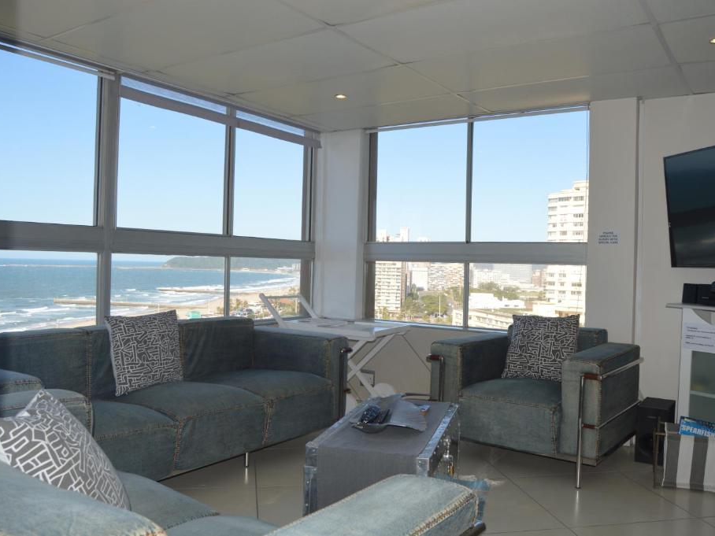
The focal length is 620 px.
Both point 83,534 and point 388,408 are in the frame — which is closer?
point 83,534

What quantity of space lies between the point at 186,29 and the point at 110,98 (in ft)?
3.86

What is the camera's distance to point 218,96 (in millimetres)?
5044

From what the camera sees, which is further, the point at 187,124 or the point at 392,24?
the point at 187,124

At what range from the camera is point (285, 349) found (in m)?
4.34

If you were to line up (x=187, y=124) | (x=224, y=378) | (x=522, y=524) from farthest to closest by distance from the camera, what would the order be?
1. (x=187, y=124)
2. (x=224, y=378)
3. (x=522, y=524)

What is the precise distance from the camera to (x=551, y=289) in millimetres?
5222

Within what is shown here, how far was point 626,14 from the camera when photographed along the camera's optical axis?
3117 millimetres

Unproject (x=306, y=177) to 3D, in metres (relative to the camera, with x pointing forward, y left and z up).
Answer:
(6.41, 0.52, 0.93)

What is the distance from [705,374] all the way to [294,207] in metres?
3.91

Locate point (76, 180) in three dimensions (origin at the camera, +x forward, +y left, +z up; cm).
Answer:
(439, 196, 61)

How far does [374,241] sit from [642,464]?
3203mm

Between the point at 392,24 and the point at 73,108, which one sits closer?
the point at 392,24

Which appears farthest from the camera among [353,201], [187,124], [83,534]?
[353,201]

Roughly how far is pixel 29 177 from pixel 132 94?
0.91 m

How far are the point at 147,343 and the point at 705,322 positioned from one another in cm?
343

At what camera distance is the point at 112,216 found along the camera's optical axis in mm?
4477

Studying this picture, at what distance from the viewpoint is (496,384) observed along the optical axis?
4008 millimetres

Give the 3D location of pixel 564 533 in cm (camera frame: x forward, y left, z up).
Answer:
(295, -99, -126)

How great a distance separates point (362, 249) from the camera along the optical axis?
20.4 feet

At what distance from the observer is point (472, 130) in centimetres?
563

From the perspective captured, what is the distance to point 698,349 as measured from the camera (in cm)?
392

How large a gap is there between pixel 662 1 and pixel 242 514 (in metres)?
3.20
